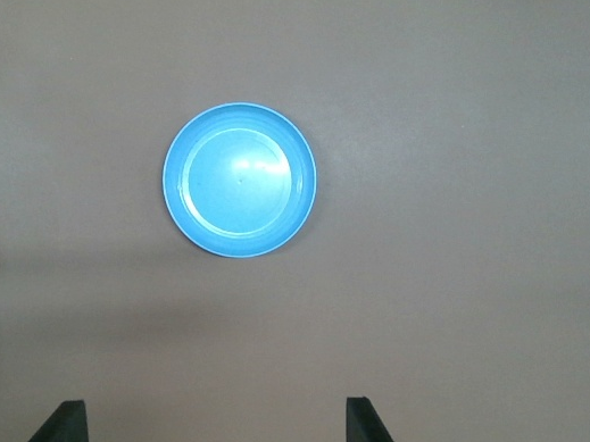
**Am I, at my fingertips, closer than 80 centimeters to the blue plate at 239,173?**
yes

